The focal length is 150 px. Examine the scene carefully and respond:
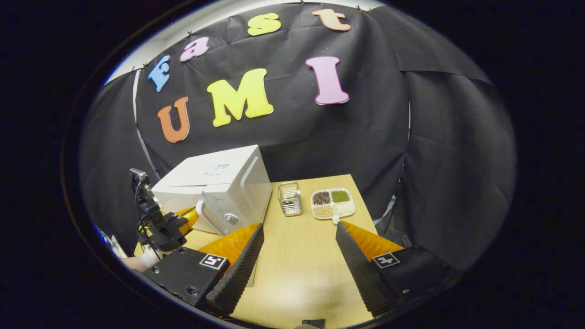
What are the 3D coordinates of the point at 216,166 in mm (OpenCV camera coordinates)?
(-262, -7, 438)

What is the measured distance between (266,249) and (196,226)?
33.1 centimetres

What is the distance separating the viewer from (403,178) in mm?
781

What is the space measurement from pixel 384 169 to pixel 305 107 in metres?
0.62

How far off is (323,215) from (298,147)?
42.0 centimetres

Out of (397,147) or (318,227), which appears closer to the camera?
(318,227)

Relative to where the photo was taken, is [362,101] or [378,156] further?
[378,156]

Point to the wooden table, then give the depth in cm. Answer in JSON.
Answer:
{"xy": [301, 269], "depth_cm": 31.0}

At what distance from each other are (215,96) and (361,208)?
0.94 m

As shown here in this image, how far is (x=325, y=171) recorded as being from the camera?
812mm

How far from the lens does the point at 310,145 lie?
0.74 m

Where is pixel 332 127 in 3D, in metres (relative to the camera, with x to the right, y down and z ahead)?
(0.184, -0.231, 0.689)

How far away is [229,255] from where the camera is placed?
0.258 ft

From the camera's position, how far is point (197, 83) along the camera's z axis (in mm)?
571

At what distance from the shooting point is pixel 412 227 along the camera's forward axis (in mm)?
711

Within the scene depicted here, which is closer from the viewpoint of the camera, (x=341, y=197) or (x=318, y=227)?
(x=318, y=227)

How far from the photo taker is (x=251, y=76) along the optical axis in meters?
0.58

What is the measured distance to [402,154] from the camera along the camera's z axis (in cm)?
72.0
